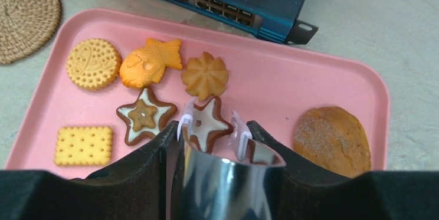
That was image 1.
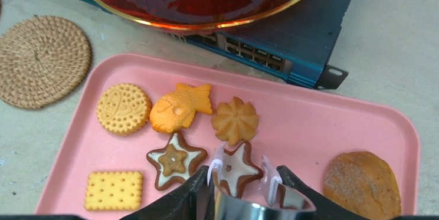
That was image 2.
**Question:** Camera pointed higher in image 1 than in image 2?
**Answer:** no

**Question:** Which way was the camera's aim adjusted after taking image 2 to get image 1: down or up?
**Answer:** down

